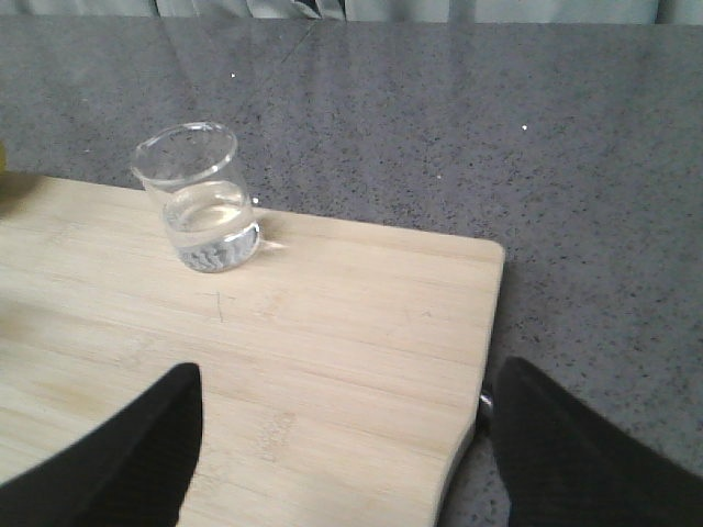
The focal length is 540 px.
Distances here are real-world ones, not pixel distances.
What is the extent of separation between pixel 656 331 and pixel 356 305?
0.14 m

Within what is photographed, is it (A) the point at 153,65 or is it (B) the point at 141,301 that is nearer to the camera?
(B) the point at 141,301

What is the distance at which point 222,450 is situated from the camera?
0.20m

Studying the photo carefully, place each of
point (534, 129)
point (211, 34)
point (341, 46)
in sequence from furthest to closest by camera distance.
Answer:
point (211, 34), point (341, 46), point (534, 129)

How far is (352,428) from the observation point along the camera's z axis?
203 millimetres

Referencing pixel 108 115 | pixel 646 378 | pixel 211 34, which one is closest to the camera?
pixel 646 378

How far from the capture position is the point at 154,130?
0.43 m

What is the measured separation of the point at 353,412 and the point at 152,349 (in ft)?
0.32

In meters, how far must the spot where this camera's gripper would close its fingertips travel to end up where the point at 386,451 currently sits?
0.09

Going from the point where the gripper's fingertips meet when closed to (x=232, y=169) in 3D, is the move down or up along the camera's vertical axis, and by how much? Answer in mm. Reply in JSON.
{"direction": "up", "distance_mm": 69}

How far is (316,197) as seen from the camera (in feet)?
1.13

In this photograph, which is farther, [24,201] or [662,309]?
[24,201]

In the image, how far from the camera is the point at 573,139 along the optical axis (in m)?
0.36

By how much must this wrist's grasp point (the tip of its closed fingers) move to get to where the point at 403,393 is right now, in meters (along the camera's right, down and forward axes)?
(0.018, 0.024, 0.095)

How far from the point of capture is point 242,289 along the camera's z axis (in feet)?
0.87

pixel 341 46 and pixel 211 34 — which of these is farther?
pixel 211 34

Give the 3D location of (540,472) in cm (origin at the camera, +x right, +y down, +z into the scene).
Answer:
(3.3, 3.9, 9.5)

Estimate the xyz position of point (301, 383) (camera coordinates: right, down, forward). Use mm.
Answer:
(-22, 54, 220)

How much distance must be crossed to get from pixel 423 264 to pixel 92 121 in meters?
0.33

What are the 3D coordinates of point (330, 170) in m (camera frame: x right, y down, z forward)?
(-0.017, -0.055, 0.366)

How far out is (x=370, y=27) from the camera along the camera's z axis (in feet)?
1.78

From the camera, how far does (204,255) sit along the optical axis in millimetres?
267

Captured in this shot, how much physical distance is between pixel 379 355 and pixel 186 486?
12.9 centimetres

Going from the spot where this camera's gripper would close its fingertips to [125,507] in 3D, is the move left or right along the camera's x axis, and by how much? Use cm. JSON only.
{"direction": "left", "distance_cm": 3.4}

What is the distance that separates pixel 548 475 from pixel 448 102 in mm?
364

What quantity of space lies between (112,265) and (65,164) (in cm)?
16.2

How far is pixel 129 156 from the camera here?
405 mm
